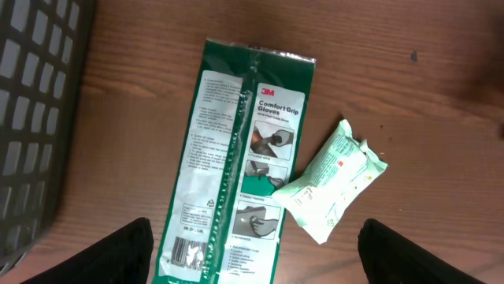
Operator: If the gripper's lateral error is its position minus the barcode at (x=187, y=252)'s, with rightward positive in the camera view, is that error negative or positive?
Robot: positive
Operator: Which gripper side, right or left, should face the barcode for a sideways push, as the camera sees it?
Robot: left
